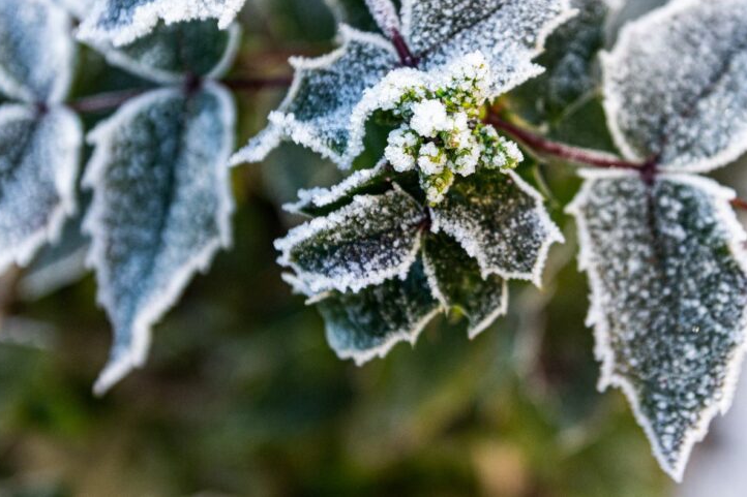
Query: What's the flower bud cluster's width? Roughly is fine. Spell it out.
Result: Two centimetres
